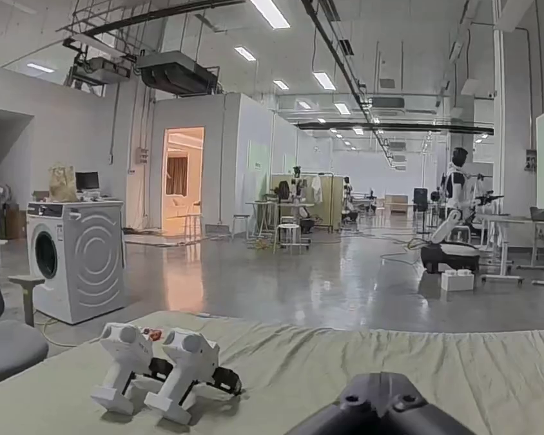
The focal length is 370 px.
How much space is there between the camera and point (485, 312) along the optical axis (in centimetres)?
261.0

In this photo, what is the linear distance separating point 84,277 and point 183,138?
609.2 cm

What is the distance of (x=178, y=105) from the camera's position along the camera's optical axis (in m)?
8.00

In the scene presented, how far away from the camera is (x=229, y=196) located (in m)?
7.59

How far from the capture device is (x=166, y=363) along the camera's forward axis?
811 mm

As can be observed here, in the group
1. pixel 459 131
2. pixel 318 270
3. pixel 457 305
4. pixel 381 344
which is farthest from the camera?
pixel 459 131

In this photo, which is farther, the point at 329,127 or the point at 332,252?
the point at 329,127

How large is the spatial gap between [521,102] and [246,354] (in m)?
6.34

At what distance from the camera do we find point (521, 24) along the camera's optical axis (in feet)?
16.05

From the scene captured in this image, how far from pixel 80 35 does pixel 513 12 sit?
22.224 feet

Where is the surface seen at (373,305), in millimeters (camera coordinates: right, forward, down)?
(880, 3111, 789)

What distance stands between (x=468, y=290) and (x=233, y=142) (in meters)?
5.58

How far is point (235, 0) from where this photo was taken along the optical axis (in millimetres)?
4705

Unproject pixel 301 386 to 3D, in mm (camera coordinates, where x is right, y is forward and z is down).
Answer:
(52, 806, 397)

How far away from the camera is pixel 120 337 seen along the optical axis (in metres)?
0.74

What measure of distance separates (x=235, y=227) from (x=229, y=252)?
1628 millimetres

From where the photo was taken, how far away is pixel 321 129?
7.95 meters

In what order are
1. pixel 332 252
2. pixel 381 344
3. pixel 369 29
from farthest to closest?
pixel 369 29 → pixel 332 252 → pixel 381 344

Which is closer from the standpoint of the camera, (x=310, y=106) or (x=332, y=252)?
(x=332, y=252)

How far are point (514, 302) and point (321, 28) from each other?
4.92 m

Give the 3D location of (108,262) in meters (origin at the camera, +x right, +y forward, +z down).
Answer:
(-1.263, 2.670, 0.328)

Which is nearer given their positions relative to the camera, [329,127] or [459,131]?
[459,131]

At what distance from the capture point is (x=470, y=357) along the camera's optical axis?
87.0cm
